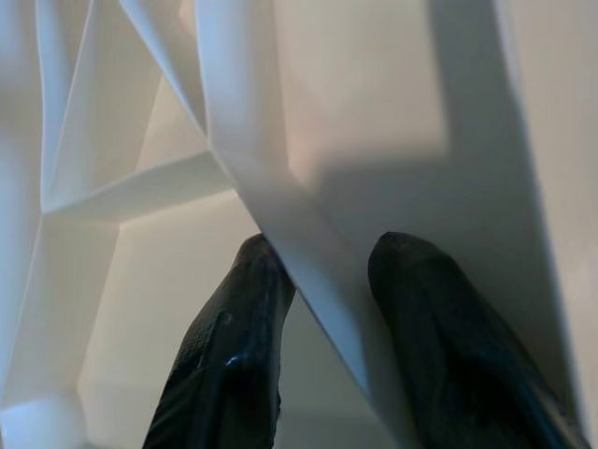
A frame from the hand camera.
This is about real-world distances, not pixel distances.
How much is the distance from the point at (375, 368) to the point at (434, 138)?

6.2 centimeters

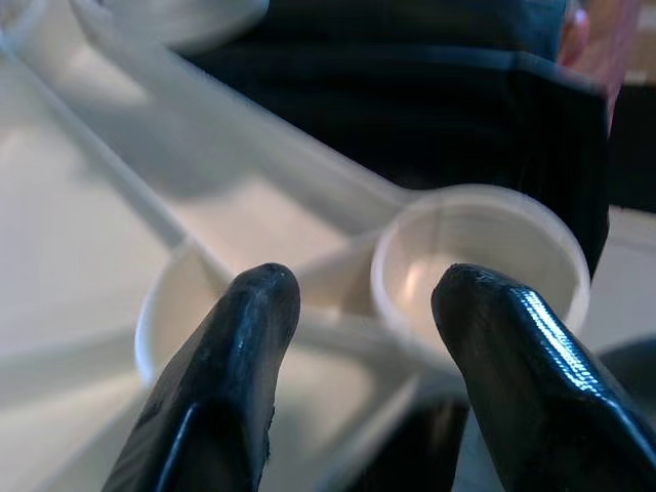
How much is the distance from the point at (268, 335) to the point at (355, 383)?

5.8 centimeters

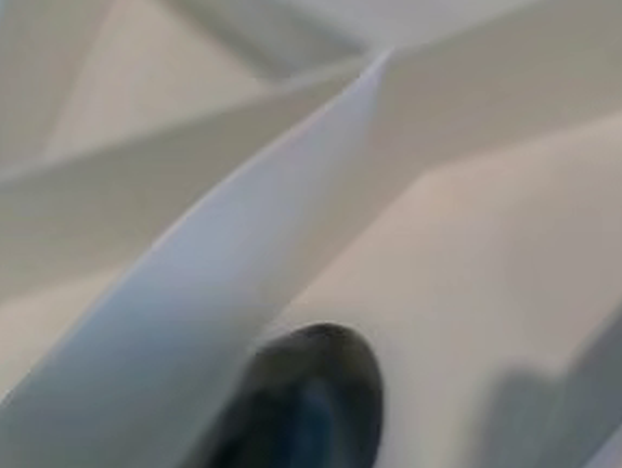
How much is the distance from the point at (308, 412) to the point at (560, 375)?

8.5 centimeters

